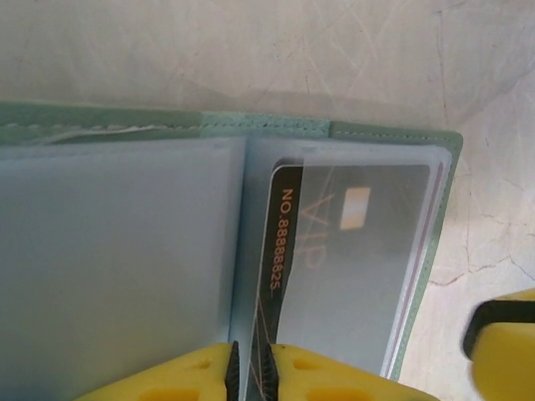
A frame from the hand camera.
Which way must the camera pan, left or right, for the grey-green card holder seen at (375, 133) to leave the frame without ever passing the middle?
Left.

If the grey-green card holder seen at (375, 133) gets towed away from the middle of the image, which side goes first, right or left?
Right.

